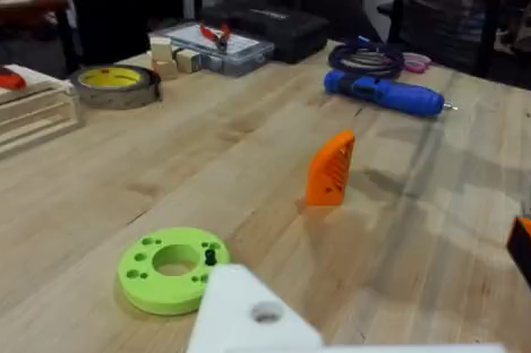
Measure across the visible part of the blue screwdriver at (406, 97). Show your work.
Physical span: about 23.5 cm
Edge pixels: (325, 77), (453, 109)
Span in pixels = sqrt((453 - 325)^2 + (109 - 77)^2) = 132 px
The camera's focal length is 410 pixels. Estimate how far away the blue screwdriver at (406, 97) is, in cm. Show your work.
Depth = focal length * physical span / span in pixels = 410 * 23.5 / 132 = 73.0 cm
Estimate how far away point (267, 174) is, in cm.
49.9
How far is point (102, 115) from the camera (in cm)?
56.1
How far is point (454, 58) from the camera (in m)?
1.601
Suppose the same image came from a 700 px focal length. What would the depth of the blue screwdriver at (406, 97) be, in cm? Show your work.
Depth = focal length * physical span / span in pixels = 700 * 23.5 / 132 = 124.6 cm
